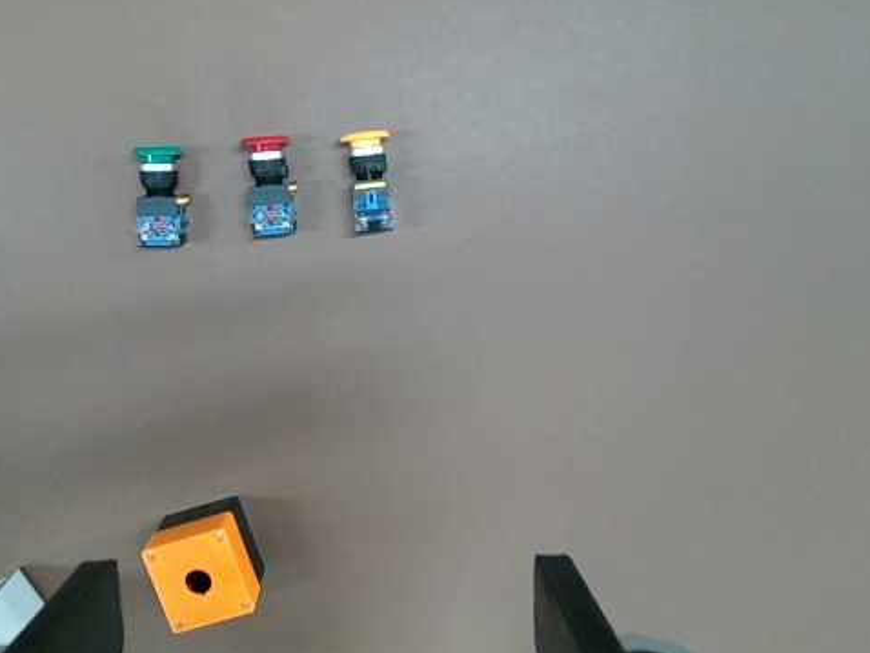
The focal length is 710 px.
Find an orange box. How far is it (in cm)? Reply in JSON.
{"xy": [201, 557], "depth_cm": 56.6}
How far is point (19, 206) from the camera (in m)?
0.58
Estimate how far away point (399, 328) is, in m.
0.59
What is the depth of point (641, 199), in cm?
57.4
